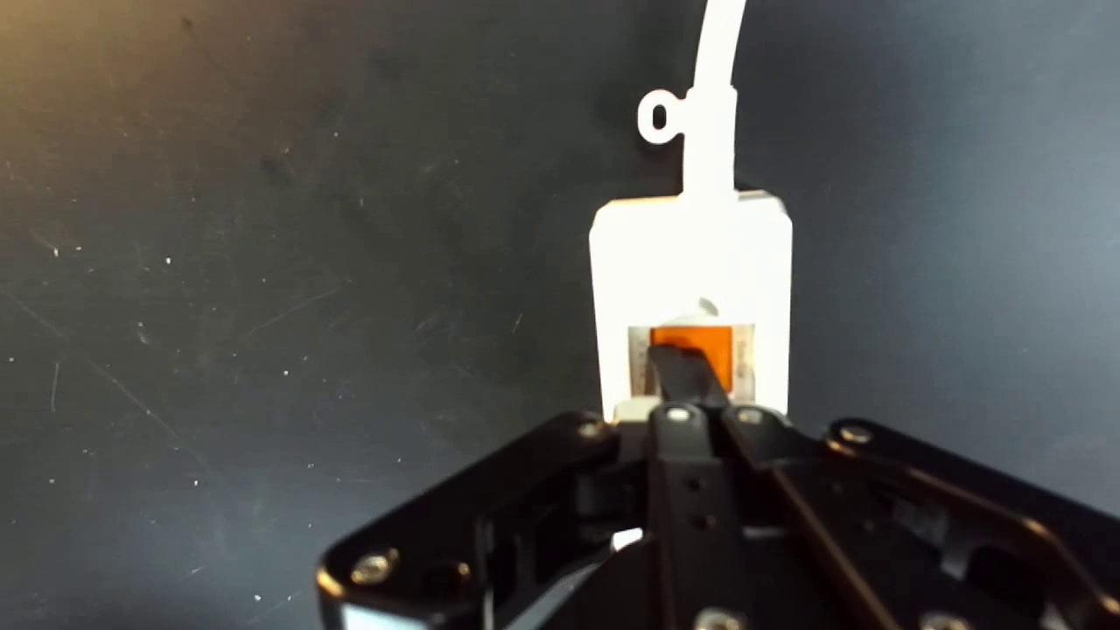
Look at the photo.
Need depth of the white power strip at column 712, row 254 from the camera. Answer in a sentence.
The white power strip at column 712, row 254 appears at a camera distance of 0.170 m.

